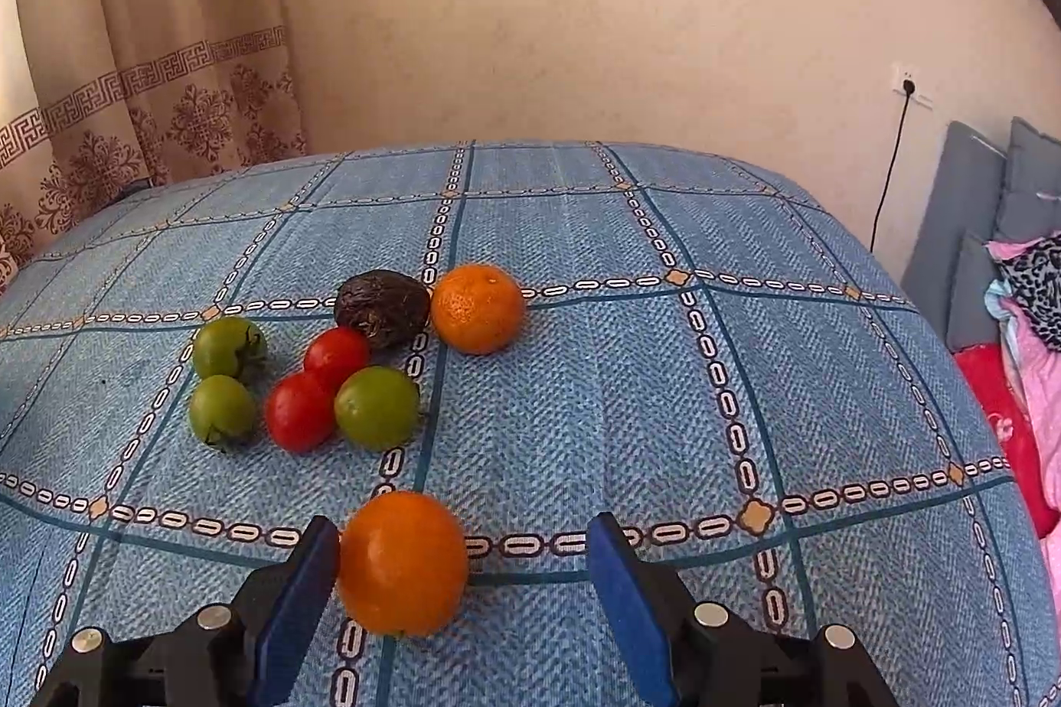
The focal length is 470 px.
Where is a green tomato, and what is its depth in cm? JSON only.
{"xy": [375, 402], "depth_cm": 15.3}
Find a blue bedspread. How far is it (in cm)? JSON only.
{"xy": [716, 374], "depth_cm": 17.1}
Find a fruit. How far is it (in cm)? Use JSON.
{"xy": [400, 546], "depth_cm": 11.1}
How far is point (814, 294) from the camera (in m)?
0.203
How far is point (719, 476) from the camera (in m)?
0.143
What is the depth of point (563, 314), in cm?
20.9
